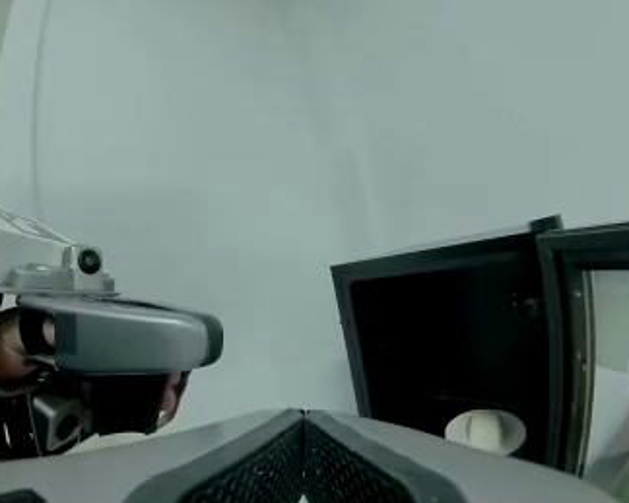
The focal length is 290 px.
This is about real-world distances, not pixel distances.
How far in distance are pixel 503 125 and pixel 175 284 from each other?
3.205 feet

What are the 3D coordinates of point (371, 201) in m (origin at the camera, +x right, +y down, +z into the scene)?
(0.201, -0.178, 1.018)

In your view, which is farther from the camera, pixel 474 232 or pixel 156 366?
pixel 474 232

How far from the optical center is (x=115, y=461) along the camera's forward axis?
56mm

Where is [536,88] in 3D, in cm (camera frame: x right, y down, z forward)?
(61.7, -46.1, 65.8)

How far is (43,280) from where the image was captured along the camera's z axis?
0.129 meters

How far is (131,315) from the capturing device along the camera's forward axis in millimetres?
112

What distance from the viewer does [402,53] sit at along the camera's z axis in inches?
35.24

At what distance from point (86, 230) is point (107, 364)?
59.3 centimetres

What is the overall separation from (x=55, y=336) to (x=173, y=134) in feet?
2.440

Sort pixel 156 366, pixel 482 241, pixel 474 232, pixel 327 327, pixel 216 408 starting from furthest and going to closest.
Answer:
pixel 327 327 > pixel 474 232 > pixel 216 408 > pixel 482 241 > pixel 156 366

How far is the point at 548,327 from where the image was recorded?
0.852 ft

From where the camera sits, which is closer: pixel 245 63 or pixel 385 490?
pixel 385 490

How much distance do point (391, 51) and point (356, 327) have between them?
95.1 cm

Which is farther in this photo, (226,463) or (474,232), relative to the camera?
(474,232)

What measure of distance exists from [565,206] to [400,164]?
509mm

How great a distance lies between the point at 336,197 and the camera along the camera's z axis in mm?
1100

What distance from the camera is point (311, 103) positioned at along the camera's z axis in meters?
1.100

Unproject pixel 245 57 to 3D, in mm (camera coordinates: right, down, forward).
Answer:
(-235, -684, 921)

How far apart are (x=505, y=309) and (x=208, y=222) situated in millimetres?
749

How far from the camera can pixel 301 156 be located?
1.011 meters

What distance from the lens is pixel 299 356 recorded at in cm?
85.6

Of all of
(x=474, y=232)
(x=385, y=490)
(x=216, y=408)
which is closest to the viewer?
(x=385, y=490)
